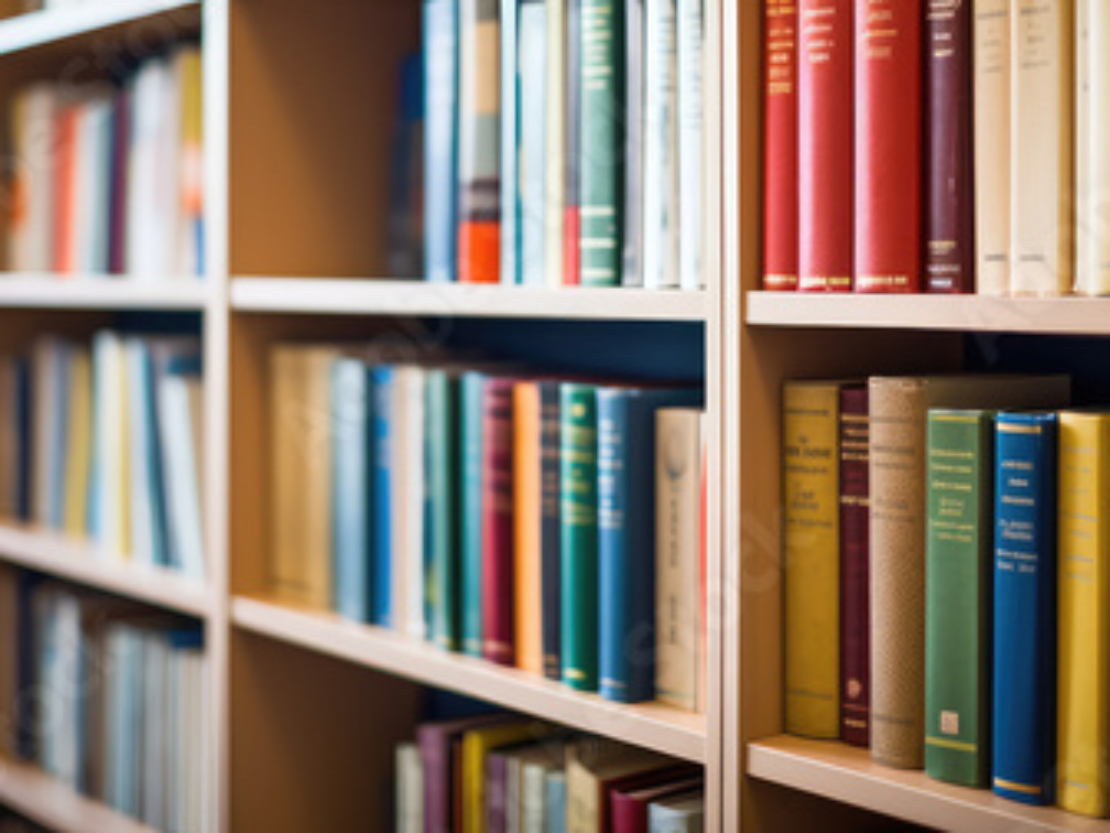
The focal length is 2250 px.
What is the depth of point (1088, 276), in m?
1.333
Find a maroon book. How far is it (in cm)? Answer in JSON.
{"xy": [956, 87], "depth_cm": 140.0}
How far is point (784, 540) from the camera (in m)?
1.501
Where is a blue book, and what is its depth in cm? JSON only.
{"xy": [1025, 606], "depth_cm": 136.2}
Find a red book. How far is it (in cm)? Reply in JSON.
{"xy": [890, 104], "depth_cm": 142.2}
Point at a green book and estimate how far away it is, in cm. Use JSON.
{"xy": [959, 593], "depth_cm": 139.3}
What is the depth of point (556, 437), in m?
1.673
